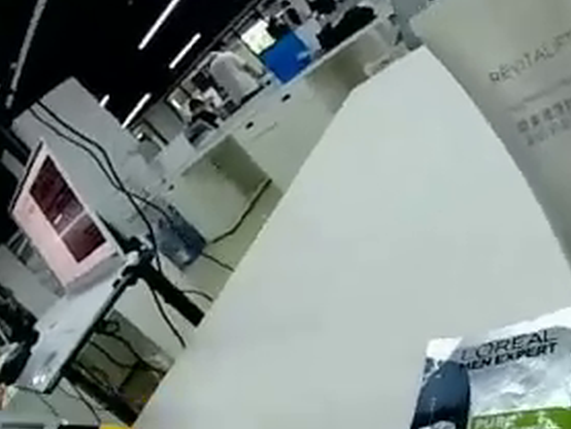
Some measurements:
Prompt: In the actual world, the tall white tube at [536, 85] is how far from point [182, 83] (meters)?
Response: It's about 5.969 m.

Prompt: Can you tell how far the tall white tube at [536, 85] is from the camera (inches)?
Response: 4.5 in.

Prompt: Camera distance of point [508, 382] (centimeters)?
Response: Looks like 20.8 cm.

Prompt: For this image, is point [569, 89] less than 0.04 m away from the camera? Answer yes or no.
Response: no

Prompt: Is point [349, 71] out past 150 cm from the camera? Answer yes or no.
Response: yes

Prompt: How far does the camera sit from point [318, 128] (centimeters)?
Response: Roughly 276.7 cm from the viewpoint.

